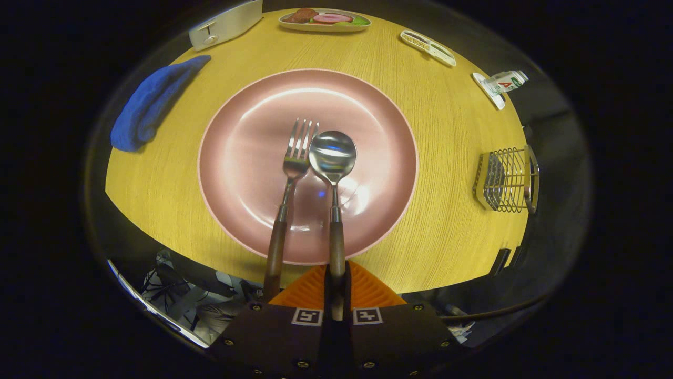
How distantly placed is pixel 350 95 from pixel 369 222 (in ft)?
0.531

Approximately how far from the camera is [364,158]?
17.0cm

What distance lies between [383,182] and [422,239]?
100 millimetres

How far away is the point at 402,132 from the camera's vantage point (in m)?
0.163

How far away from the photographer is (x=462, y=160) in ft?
0.659

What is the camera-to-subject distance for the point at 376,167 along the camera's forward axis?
0.562 feet

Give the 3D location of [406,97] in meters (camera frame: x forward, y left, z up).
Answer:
(0.193, -0.093, 0.160)

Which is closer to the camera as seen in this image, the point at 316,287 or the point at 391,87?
the point at 316,287

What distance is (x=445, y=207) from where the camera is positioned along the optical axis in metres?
0.196

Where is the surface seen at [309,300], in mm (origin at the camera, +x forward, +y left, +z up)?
(82, 18, -69)

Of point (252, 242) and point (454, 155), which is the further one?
point (454, 155)

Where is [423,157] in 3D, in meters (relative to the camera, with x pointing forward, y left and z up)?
(0.194, -0.103, 0.056)

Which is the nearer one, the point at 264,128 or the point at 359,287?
the point at 359,287

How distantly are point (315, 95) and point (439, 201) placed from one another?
0.211 m

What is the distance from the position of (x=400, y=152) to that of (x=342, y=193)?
79 millimetres

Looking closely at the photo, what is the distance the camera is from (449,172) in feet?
0.649

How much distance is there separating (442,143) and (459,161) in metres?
0.039

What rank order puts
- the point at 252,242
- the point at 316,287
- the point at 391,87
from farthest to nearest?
the point at 391,87 > the point at 252,242 > the point at 316,287

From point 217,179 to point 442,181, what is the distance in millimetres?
262

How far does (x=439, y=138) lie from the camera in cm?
19.8

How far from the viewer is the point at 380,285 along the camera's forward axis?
0.099m

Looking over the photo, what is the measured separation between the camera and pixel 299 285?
0.099m

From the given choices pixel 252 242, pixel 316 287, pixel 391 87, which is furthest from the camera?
pixel 391 87
